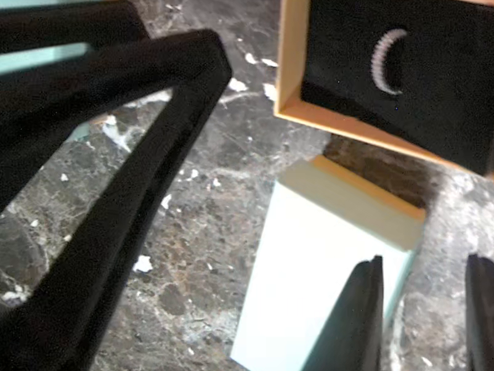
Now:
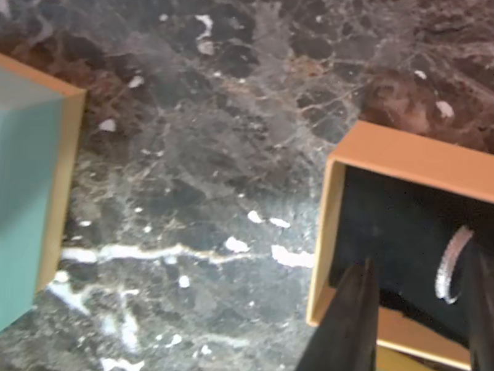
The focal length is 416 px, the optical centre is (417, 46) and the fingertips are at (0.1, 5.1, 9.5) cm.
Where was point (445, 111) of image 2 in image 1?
out of view
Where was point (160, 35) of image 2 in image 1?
out of view
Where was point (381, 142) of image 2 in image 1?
out of view
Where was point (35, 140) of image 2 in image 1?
out of view
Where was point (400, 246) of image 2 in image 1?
[355, 56]
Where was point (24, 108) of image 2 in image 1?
out of view
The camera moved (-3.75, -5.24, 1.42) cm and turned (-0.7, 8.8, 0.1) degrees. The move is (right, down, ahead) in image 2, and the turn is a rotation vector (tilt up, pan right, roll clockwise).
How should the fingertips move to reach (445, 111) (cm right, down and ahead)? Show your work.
Match in image 1: out of view, so can't triangulate
Depth by eye ≈ 12.8 cm
Right of the camera = (x - centre x) × depth / focal length = (445 - 417) × 12.8 / 416 = 0.9 cm
Down from the camera = (y - centre y) × depth / focal length = (111 - 46) × 12.8 / 416 = 2.0 cm
From the fingertips = (right, down, depth) - fingertips = (0.9, 2.0, 12.8) - (0.1, 5.1, 9.5) = (0.8, -3.1, 3.3) cm
Between the fingers? no
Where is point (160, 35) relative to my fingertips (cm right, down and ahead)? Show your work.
Match in image 1: out of view, so can't triangulate
Depth by eye ≈ 13.7 cm
Right of the camera = (x - centre x) × depth / focal length = (160 - 417) × 13.7 / 416 = -8.5 cm
Down from the camera = (y - centre y) × depth / focal length = (35 - 46) × 13.7 / 416 = -0.4 cm
From the fingertips = (right, down, depth) - fingertips = (-8.5, -0.4, 13.7) - (0.1, 5.1, 9.5) = (-8.6, -5.5, 4.2) cm
Between the fingers? no
